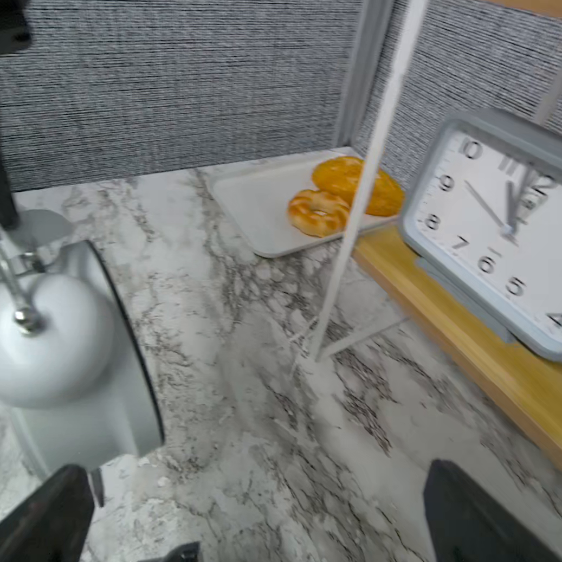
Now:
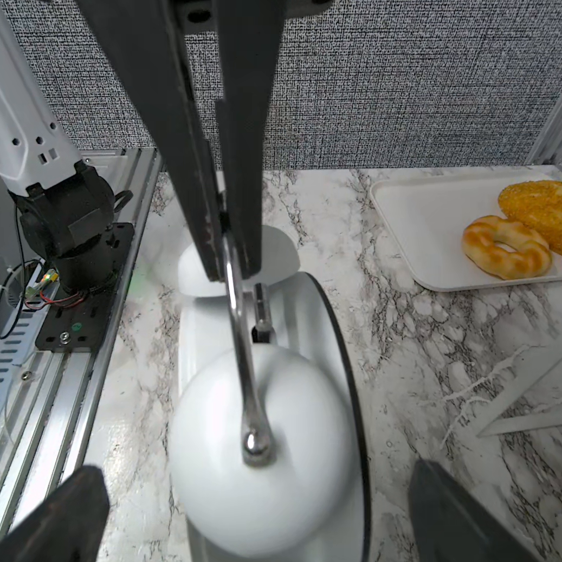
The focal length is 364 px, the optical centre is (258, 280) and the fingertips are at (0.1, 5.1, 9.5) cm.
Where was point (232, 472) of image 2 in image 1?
[17, 346]
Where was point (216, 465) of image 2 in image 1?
[6, 347]
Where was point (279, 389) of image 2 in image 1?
[44, 291]
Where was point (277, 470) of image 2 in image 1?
[47, 335]
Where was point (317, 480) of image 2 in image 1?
[78, 336]
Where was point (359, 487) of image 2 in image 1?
[131, 352]
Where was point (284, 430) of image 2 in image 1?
[50, 312]
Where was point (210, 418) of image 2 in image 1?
out of view
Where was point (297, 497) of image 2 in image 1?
[64, 348]
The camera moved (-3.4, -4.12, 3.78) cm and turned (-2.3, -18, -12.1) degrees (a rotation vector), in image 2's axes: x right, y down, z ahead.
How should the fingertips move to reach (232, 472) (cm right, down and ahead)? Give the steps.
In image 1: (17, 346)
Lens distortion: small
Without the rotation = (17, 346) rotated by (2.3, 18, 12.1) degrees = (151, 289)
Shift in y = 289 − 472 = -183 px
Pixels from centre = 289 − 280 = 9 px
Depth = (focal length × move down − pixels from centre × move ahead) / shift = (364 × (-4.12) − 9 × 3.78) / (-183) = (-1499.68 − 34.02) / (-183) = -1533.7 / (-183) = 8.4 cm
Right of the camera ≈ -0.6 cm
Down from the camera ≈ 4.1 cm
Offset = (right, down, depth) − fingertips = (-0.6, 4.1, 8.4) − (0.1, 5.1, 9.5) = (-0.7, -1.0, -1.1) cm
Would the fingertips close on that exact spot? maybe
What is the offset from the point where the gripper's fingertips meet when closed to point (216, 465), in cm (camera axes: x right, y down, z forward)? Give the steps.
In image 1: (6, 347)
Lens distortion: small
Without the rotation = (6, 347) rotated by (2.3, 18, 12.1) degrees = (143, 288)
Shift in y = 288 − 465 = -177 px
Pixels from centre = 288 − 280 = 8 px
Depth = (focal length × move down − pixels from centre × move ahead) / shift = (364 × (-4.12) − 8 × 3.78) / (-177) = (-1499.68 − 30.24) / (-177) = -1529.92 / (-177) = 8.6 cm
Right of the camera ≈ -1.0 cm
Down from the camera ≈ 4.1 cm
Offset = (right, down, depth) − fingertips = (-1.0, 4.1, 8.6) − (0.1, 5.1, 9.5) = (-1.1, -1.0, -0.9) cm
Would the fingertips close on that exact spot? maybe
